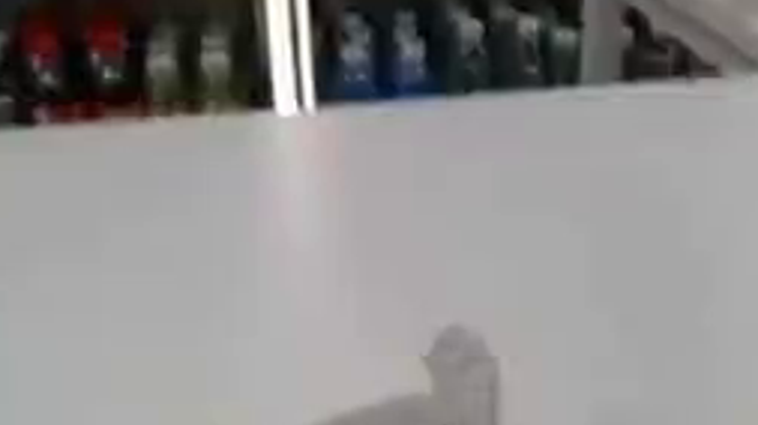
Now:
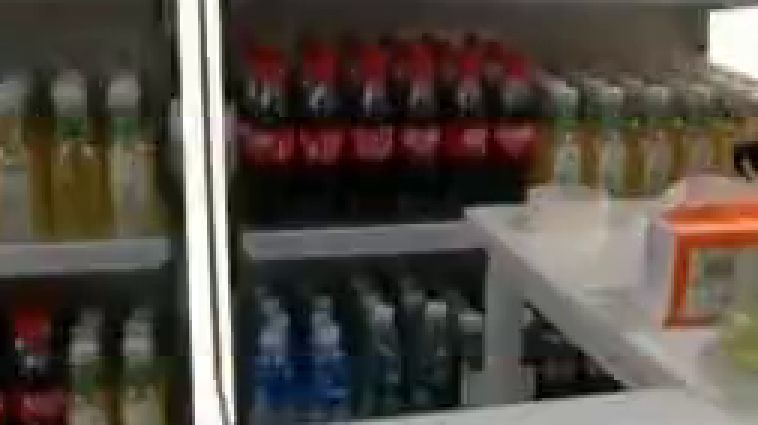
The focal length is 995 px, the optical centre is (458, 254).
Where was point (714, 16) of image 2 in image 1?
out of view
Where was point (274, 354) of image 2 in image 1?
[356, 70]
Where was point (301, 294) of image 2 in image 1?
[384, 9]
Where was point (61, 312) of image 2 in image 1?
[136, 25]
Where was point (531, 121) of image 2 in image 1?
out of view
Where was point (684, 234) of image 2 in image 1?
out of view
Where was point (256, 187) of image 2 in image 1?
out of view
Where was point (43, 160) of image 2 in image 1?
out of view
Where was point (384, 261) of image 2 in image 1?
out of view
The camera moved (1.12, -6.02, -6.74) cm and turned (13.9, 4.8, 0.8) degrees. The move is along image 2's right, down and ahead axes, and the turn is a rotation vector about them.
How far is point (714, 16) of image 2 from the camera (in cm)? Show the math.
Match in image 1: out of view, so can't triangulate
Estimated depth ≈ 184.3 cm
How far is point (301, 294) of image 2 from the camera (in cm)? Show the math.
Match in image 1: (384, 9)
Lens distortion: small
Without the rotation = (384, 9) rotated by (-13.9, -4.8, -0.8) degrees = (301, 256)
Shift in y = 256 - 294 = -38 px
Pixels from centre = 256 - 254 = 2 px
Depth = (focal length * move down - pixels from centre * move ahead) / shift = (995 * (-6.02) - 2 * (-6.74)) / (-38) = (-5989.9 - (-13.48)) / (-38) = -5976.42 / (-38) = 157.3 cm
